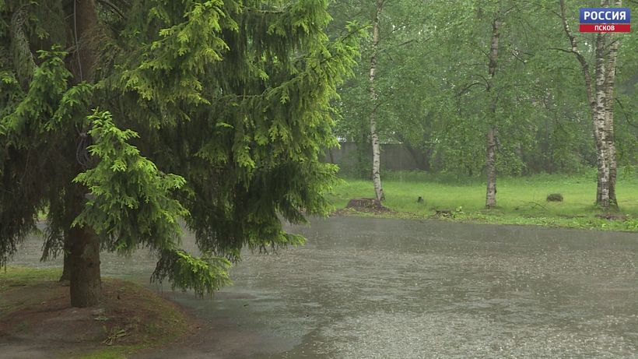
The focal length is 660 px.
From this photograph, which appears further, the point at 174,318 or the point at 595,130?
the point at 595,130

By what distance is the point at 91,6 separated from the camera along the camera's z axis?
9492 millimetres

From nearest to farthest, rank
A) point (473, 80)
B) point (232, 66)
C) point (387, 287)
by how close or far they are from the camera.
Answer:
1. point (232, 66)
2. point (387, 287)
3. point (473, 80)

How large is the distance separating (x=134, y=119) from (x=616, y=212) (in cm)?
1915

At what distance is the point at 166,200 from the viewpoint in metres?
7.54

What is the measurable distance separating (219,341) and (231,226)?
64.5 inches

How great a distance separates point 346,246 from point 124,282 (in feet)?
23.4

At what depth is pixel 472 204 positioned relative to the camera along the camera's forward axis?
28016 mm

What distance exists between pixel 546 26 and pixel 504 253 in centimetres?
1439

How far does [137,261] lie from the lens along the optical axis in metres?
15.4

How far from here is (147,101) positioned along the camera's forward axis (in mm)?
8055

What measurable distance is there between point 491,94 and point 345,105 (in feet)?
21.9

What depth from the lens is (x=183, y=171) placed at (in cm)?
890

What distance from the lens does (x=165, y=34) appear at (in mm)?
7645

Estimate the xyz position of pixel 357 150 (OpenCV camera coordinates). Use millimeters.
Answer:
(2527, -1889, 43094)

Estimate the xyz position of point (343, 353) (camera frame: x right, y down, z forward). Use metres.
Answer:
(0.31, 2.17, 8.20)

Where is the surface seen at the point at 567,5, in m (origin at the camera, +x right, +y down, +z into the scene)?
(10.04, -7.04, 26.53)

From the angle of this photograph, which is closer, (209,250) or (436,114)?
(209,250)

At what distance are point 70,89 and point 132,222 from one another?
69.7 inches

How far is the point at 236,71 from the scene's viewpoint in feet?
30.1

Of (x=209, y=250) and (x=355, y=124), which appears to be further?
(x=355, y=124)

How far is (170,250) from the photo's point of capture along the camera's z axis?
8.34 meters

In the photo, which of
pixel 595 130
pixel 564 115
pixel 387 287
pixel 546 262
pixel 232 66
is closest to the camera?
pixel 232 66
